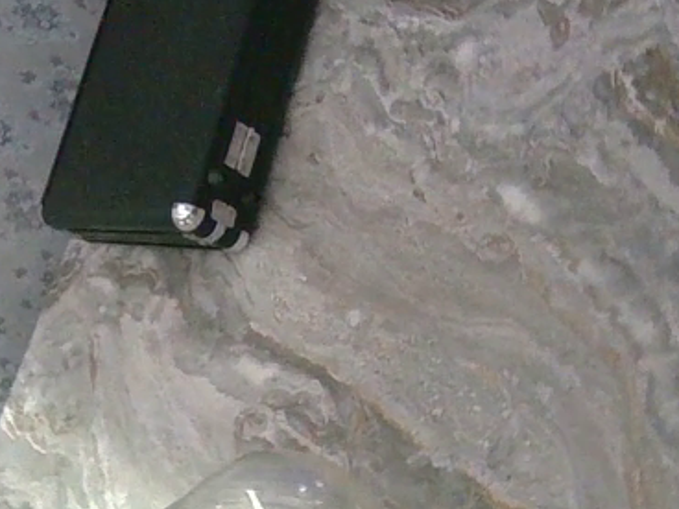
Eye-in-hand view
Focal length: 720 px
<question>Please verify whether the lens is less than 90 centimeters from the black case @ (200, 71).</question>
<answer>Yes.</answer>
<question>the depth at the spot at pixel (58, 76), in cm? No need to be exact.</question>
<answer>~68 centimeters.</answer>
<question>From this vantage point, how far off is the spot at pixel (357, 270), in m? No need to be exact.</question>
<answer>~0.45 meters.</answer>
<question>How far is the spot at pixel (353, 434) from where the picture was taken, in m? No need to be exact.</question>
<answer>~0.41 meters.</answer>
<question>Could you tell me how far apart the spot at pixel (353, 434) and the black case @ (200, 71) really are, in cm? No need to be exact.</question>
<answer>~27 centimeters.</answer>
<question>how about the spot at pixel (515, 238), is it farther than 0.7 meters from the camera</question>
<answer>No.</answer>
